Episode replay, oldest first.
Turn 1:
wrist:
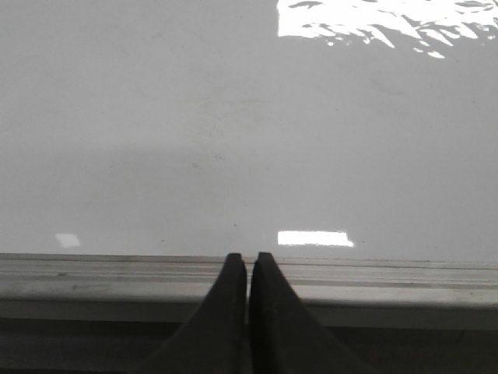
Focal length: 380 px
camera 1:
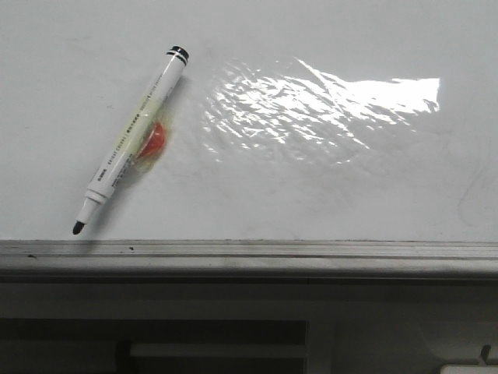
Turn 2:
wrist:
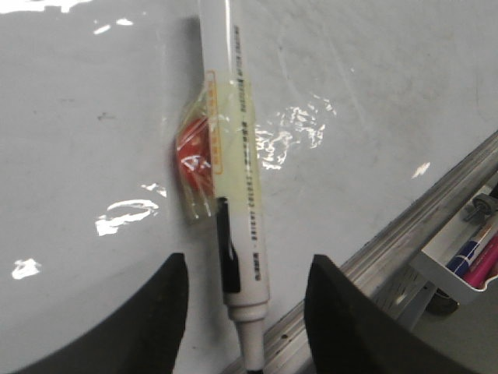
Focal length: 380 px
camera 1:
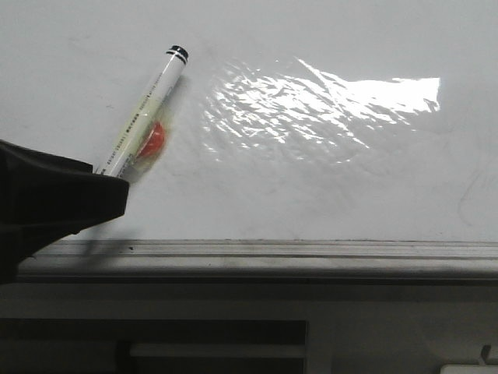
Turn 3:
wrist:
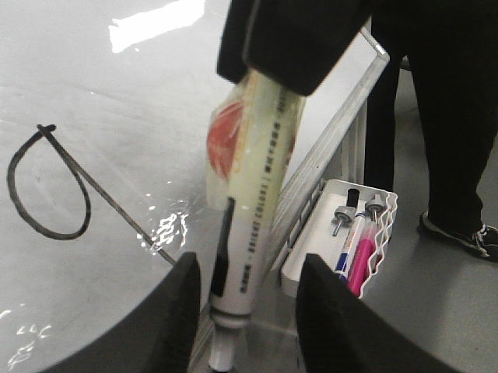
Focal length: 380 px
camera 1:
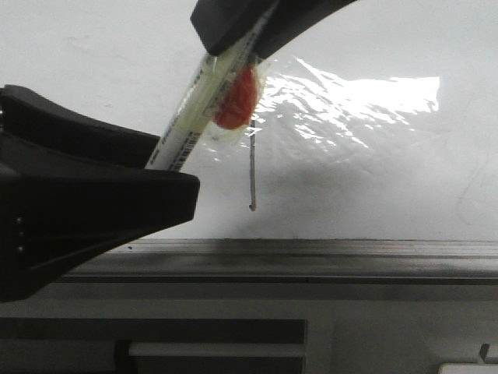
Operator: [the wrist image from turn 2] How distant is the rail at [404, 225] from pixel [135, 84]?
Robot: 0.150 m
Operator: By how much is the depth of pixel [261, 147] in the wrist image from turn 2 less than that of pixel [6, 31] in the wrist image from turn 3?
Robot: 0.042 m
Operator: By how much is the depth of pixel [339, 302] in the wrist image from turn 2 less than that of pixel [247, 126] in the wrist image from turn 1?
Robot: 0.102 m
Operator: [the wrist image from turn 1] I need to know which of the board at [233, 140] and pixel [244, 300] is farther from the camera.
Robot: the board at [233, 140]
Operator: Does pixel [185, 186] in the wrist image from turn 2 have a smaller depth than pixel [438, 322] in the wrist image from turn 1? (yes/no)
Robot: yes
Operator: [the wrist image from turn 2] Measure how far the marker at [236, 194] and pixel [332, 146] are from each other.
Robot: 0.080 m
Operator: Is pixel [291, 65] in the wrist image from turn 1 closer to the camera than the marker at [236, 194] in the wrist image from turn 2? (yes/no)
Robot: no
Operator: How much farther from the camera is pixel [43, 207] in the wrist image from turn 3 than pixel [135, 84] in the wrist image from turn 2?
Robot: 0.041 m
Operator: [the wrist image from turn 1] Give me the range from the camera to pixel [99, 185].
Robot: 0.183 m
